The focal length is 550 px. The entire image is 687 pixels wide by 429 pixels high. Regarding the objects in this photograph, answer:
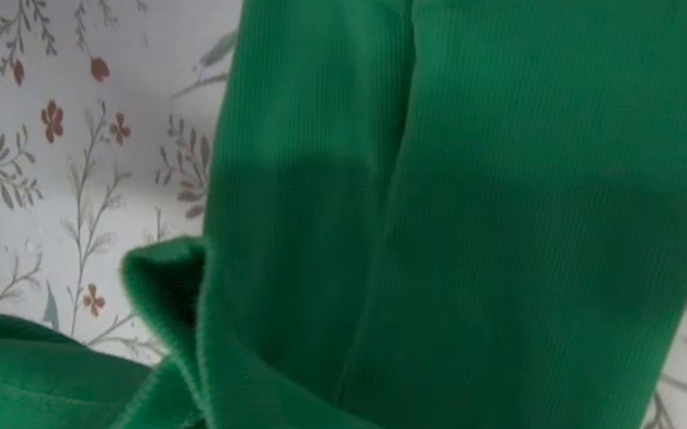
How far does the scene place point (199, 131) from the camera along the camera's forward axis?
0.819ft

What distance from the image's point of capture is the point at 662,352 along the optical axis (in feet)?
0.450

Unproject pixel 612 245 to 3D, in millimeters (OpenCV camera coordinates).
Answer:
(77, 7, 143)

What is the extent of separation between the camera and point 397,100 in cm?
17.9

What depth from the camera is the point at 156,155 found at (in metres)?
0.265

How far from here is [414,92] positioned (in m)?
0.168

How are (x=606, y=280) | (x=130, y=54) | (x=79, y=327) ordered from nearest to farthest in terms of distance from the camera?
1. (x=606, y=280)
2. (x=130, y=54)
3. (x=79, y=327)

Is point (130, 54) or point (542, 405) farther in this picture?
point (130, 54)

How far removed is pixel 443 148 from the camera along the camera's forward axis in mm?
165

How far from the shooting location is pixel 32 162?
1.035 feet

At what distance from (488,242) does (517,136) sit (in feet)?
0.098

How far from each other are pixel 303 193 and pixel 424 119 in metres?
0.057

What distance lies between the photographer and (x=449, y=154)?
0.164 m

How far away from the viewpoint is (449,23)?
16.2 cm

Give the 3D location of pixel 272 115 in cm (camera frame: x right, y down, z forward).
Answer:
(-2.2, -3.1, 21.3)

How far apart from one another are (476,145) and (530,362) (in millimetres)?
63

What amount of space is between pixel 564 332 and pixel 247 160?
0.129 meters

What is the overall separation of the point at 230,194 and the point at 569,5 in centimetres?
13.6

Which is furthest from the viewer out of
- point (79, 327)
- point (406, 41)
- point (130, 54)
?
point (79, 327)

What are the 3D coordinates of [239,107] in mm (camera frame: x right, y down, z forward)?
(-34, -34, 220)

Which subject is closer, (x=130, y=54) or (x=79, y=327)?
(x=130, y=54)
